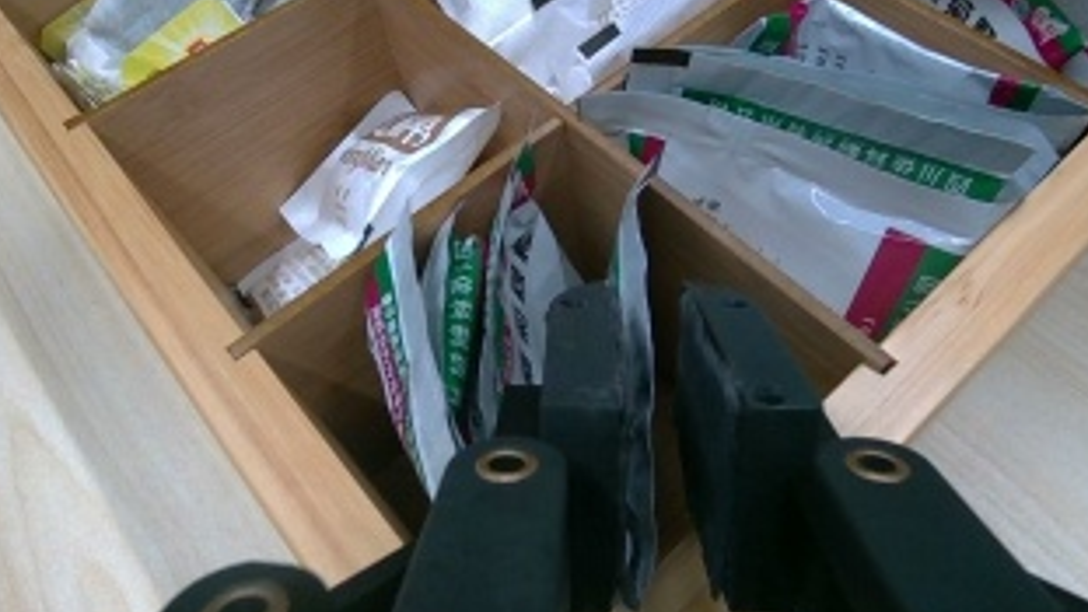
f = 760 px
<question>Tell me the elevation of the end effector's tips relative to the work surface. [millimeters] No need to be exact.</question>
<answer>78 millimetres</answer>
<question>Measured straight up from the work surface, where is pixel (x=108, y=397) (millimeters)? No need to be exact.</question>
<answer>0 millimetres</answer>
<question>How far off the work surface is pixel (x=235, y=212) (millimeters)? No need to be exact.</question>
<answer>32 millimetres</answer>
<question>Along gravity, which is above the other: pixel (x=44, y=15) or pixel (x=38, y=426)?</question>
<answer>Pixel (x=44, y=15)</answer>
